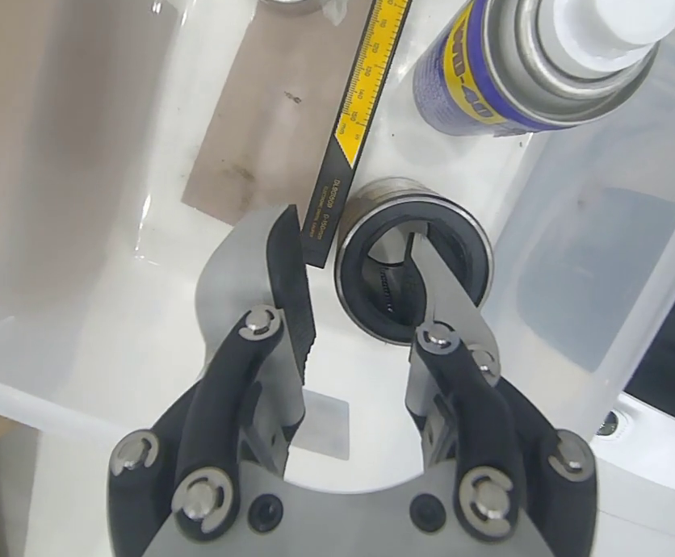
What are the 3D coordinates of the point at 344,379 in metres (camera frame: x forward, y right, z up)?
(0.218, 0.004, -0.055)

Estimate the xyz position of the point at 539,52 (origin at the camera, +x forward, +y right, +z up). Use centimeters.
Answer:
(7.6, 4.3, 4.8)

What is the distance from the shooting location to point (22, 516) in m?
0.267

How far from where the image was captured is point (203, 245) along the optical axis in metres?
0.198

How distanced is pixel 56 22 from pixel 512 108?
13.0cm

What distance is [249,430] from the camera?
81 millimetres

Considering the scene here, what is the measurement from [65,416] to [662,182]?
0.619 ft

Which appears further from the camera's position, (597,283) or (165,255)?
(165,255)

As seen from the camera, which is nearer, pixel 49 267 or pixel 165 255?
pixel 49 267

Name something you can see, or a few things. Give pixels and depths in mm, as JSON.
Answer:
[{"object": "caliper", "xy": [380, 39], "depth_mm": 154}]

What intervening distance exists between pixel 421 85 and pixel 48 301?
0.562 feet

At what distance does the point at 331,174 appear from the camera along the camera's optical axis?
17.5 centimetres

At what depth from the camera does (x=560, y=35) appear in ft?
0.227

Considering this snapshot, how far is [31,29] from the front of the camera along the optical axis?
0.096m

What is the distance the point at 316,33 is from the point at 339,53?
0.044 feet

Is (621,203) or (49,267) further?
(49,267)

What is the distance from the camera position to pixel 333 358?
21.4 centimetres

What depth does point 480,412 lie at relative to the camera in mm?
77
